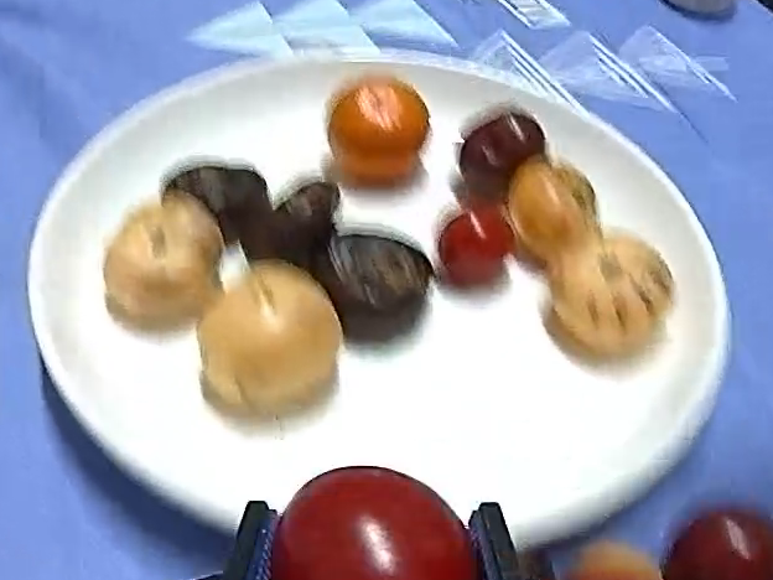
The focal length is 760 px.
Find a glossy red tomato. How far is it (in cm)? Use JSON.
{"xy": [374, 570], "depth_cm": 10.0}
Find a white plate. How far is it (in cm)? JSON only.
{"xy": [683, 405], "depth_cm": 22.9}
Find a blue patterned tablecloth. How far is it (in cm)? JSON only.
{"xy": [150, 10], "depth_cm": 46.9}
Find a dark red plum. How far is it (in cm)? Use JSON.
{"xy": [726, 564], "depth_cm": 18.9}
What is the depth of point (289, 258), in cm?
26.9
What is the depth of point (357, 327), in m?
0.27
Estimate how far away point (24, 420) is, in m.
0.25
